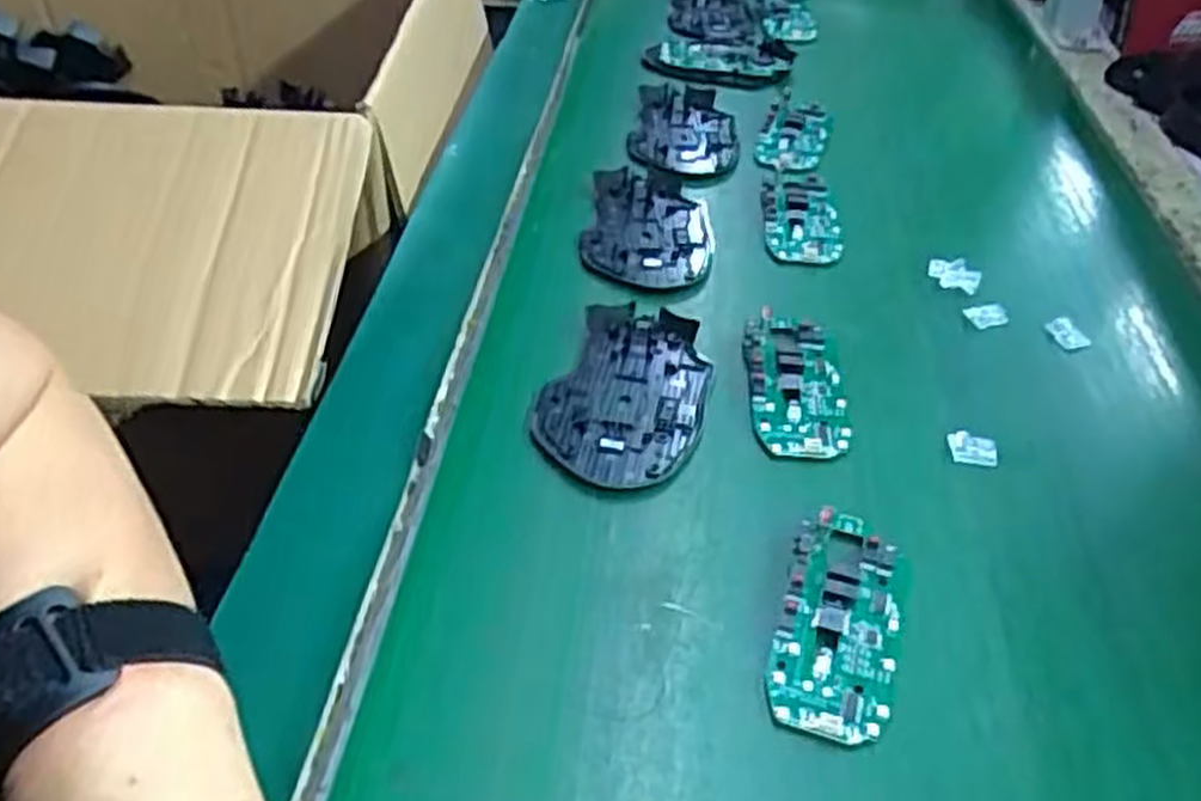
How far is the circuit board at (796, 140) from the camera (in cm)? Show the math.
Endpoints: (757, 135), (830, 135)
Physical span: about 5.0 cm
Span in the image = 830 - 757 = 73 px
Focal length: about 960 px
Distance from the camera = focal length * physical span / span in the image = 960 * 5.0 / 73 = 65.8 cm
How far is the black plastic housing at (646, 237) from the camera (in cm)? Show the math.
Endpoints: (578, 239), (714, 238)
Physical span: about 8.0 cm
Span in the image = sqrt((714 - 578)^2 + (239 - 238)^2) = 136 px
Distance from the camera = focal length * physical span / span in the image = 960 * 8.0 / 136 = 56.5 cm
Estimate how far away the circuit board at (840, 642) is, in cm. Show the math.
Endpoints: (859, 518), (819, 739)
Physical span: about 8.4 cm
Span in the image = sqrt((859 - 819)^2 + (739 - 518)^2) = 225 px
Distance from the camera = focal length * physical span / span in the image = 960 * 8.4 / 225 = 35.8 cm
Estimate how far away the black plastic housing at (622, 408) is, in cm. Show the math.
Endpoints: (622, 304), (621, 492)
Physical span: about 8.9 cm
Span in the image = sqrt((622 - 621)^2 + (492 - 304)^2) = 188 px
Distance from the camera = focal length * physical span / span in the image = 960 * 8.9 / 188 = 45.4 cm
